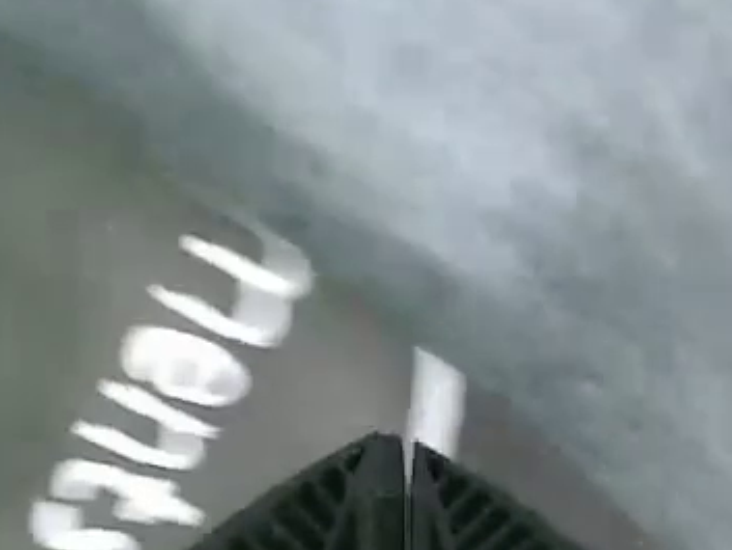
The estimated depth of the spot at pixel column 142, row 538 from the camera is 16.3 centimetres.
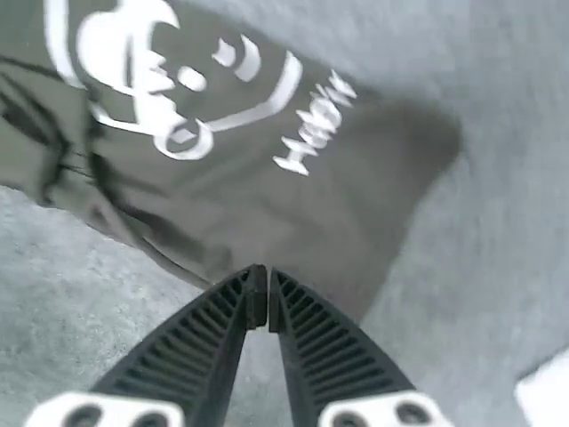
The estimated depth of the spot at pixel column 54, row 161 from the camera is 23.6 centimetres.
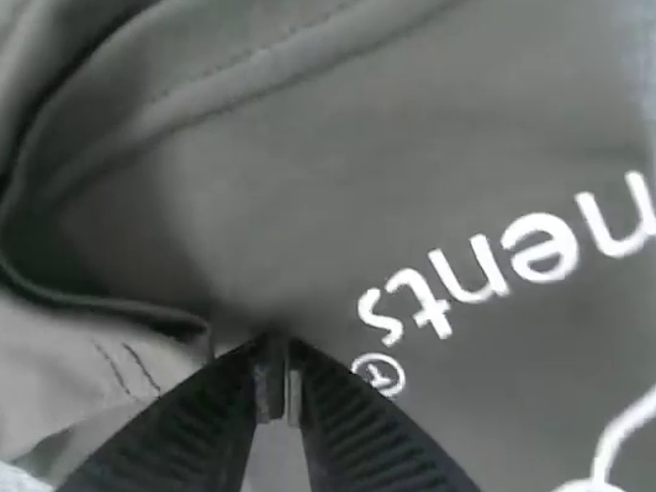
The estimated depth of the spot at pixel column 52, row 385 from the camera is 14.1 centimetres.
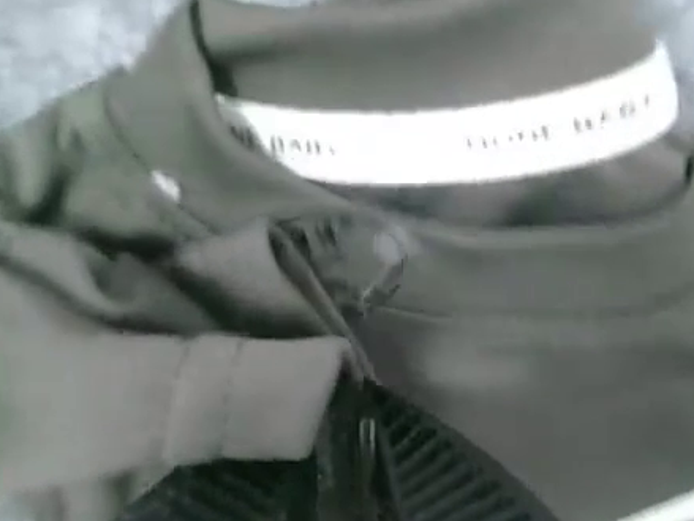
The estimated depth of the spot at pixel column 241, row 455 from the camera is 10.5 centimetres.
